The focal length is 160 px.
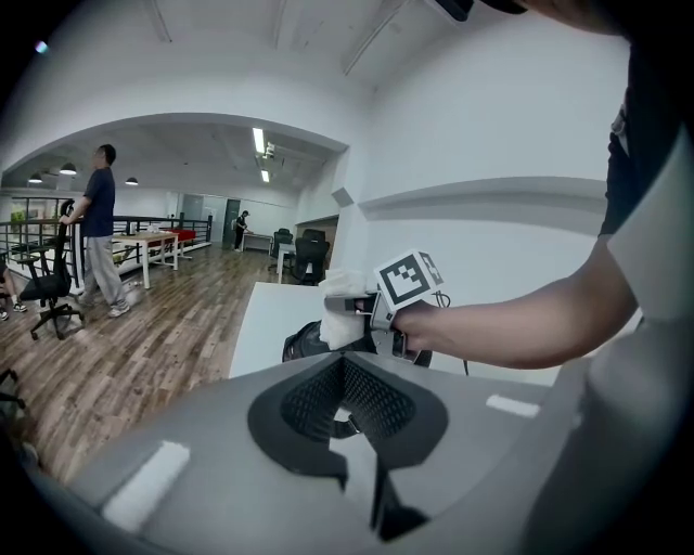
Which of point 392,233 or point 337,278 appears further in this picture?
point 392,233

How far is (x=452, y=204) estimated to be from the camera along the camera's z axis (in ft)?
2.773

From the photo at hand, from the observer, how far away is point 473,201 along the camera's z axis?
0.723 meters

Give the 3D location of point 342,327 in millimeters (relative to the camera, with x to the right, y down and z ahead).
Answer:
(-1, 97, 287)

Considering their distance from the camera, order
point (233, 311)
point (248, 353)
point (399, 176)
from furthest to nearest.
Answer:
point (233, 311) > point (399, 176) > point (248, 353)

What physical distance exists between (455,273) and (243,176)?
6360 millimetres

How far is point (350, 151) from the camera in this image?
150.3 cm

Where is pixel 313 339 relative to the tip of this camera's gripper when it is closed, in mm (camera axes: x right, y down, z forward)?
(-83, 119, 300)

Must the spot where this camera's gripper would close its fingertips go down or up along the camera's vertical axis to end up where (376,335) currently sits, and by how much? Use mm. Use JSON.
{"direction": "down", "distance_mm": 42}

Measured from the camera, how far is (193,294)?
182.3 centimetres

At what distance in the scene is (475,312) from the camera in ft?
0.573

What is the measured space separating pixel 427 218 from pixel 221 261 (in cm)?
450.6

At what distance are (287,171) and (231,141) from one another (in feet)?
6.540

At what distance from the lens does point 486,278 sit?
26.03 inches

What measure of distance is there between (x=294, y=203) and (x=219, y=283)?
4.069 m

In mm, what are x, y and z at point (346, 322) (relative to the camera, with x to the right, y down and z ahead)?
(7, 87, 287)

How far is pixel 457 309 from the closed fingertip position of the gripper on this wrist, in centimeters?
16.9

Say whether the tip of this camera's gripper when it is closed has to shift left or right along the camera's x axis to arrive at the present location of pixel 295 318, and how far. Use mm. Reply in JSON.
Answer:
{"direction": "left", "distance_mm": 178}

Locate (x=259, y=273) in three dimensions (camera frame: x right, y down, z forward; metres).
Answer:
(-1.841, -0.012, 3.426)

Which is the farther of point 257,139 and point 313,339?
point 257,139

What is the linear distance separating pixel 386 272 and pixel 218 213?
254.90 inches

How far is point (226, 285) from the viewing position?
240.9 cm

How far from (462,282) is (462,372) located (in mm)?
542

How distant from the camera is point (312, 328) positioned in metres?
0.442

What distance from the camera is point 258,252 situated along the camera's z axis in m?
5.459

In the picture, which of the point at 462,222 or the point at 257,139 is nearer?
the point at 462,222

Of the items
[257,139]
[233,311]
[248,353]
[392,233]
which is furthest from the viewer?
[257,139]
